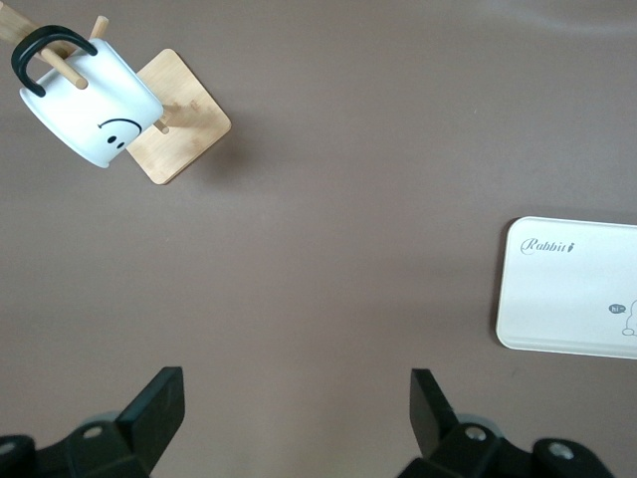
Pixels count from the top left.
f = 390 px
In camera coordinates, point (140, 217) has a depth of 640 mm.
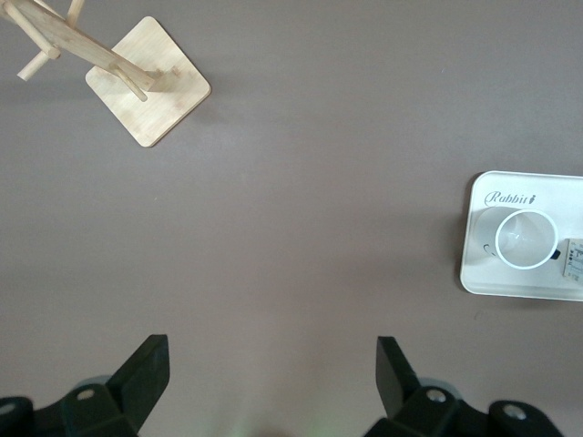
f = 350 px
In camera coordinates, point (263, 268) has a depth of 649 mm.
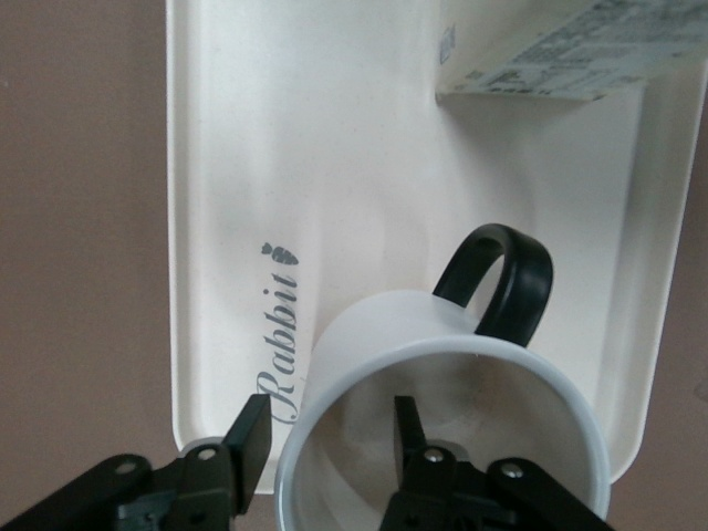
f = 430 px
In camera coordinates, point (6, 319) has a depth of 196 mm.
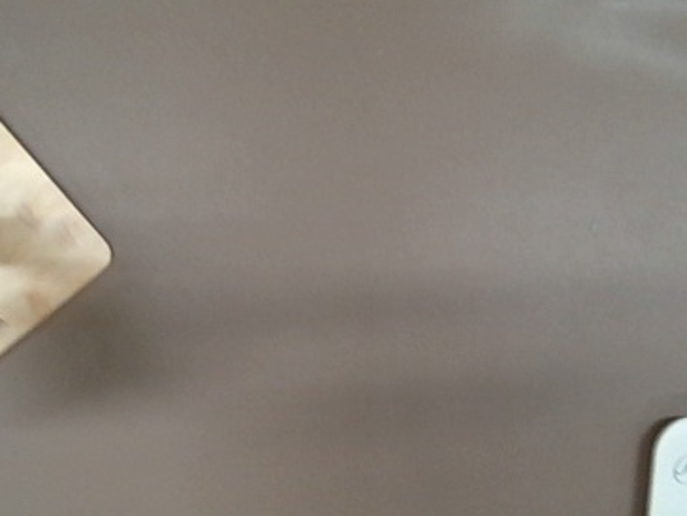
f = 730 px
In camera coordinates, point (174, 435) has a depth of 554 mm.
